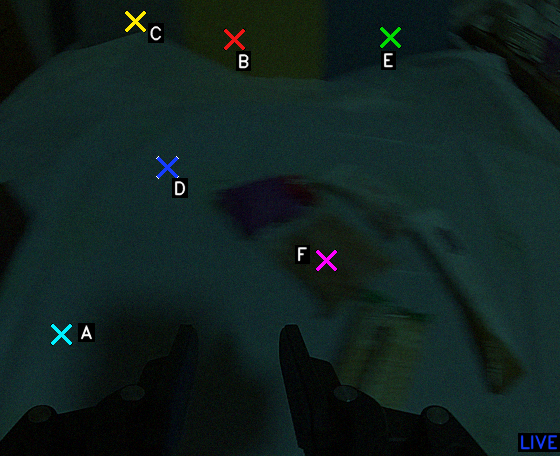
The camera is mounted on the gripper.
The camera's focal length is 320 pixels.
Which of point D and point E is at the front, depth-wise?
Point D.
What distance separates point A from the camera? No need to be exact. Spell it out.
Nineteen centimetres.
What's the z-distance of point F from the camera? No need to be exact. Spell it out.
Twenty-two centimetres.
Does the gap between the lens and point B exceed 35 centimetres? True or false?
True.
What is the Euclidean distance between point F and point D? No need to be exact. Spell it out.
Eighteen centimetres.
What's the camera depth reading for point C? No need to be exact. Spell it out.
Sixty-nine centimetres.
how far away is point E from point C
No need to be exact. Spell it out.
Seventy-one centimetres.
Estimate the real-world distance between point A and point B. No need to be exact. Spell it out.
Eighty-two centimetres.
